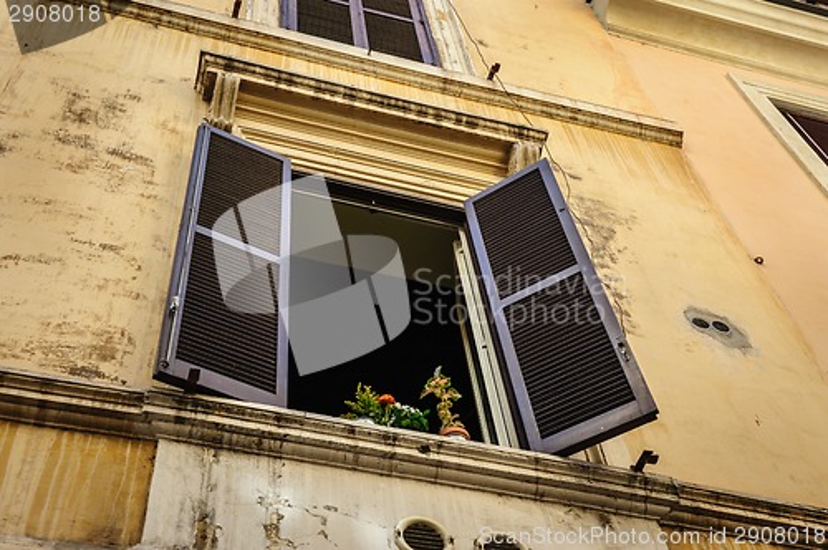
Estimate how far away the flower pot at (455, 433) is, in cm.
488.7
